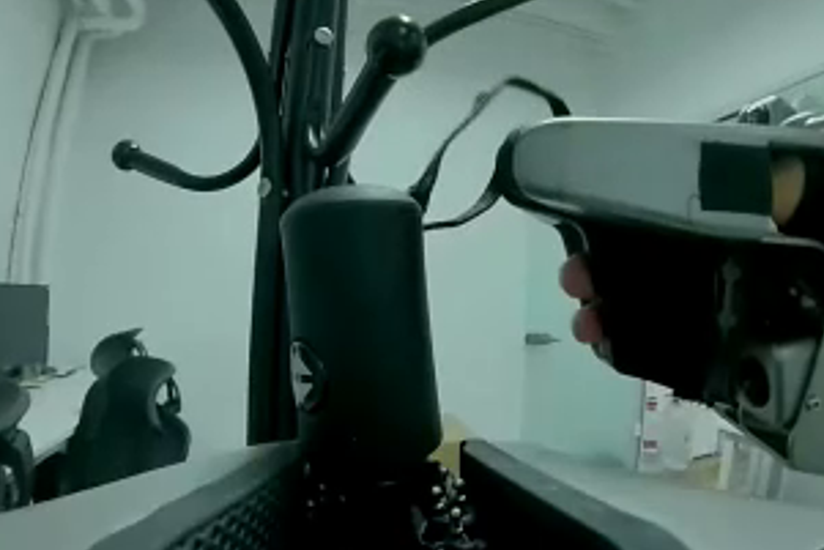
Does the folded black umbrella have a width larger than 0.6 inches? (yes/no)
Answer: Yes.
